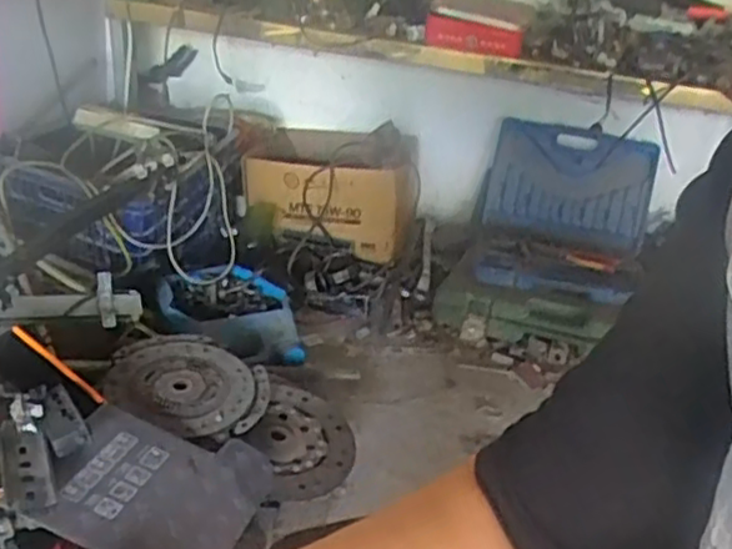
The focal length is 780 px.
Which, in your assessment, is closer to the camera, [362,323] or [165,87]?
[362,323]

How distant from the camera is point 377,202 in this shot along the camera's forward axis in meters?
1.770

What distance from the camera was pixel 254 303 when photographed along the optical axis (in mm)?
1424

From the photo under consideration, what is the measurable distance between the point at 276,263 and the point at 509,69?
0.619m

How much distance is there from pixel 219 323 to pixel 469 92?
2.781 feet

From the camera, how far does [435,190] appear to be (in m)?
1.898

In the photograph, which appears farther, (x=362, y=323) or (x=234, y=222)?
(x=234, y=222)

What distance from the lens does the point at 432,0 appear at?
1.627 meters

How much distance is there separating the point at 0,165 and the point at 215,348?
0.538 metres

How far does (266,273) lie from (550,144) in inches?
29.25

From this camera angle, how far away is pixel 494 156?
1.881 m

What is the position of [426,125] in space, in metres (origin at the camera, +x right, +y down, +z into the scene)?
(0.142, -0.351, 1.836)

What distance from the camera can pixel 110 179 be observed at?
1.508 meters

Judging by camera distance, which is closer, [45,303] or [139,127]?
[45,303]

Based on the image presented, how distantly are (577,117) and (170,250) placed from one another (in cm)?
97.3

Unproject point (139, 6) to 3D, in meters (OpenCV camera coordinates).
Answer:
(-0.489, -0.577, 1.683)

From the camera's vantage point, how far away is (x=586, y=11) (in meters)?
1.646

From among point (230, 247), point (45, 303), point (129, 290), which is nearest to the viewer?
point (45, 303)

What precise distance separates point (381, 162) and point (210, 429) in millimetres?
796

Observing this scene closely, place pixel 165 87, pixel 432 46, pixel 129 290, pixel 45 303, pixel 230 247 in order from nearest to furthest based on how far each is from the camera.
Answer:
1. pixel 45 303
2. pixel 129 290
3. pixel 432 46
4. pixel 230 247
5. pixel 165 87

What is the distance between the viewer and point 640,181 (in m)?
1.844

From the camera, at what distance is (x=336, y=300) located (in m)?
1.638

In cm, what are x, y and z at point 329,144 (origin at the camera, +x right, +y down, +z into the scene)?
(-9.4, -33.2, 198.9)
